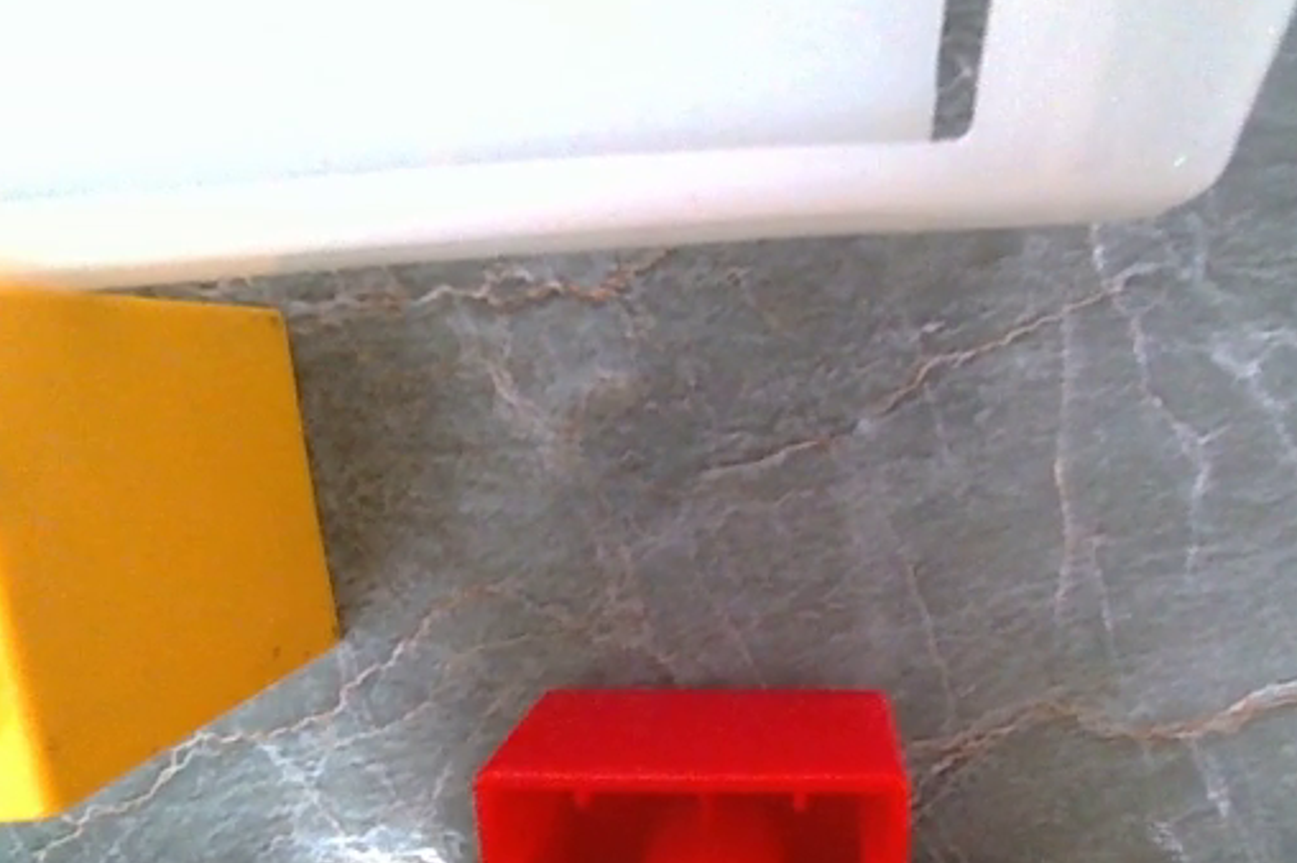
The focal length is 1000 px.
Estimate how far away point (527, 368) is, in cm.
9.0
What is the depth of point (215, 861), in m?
0.102
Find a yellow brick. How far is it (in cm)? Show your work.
Location: (131, 570)
Opposite edges: (136, 300), (136, 762)
Apparent size = 762 - 300 = 462 px
True size ≈ 3.2 cm
Depth = focal length × true size / apparent size = 1000 × 3.2 / 462 = 6.9 cm
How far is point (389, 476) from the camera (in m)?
0.093
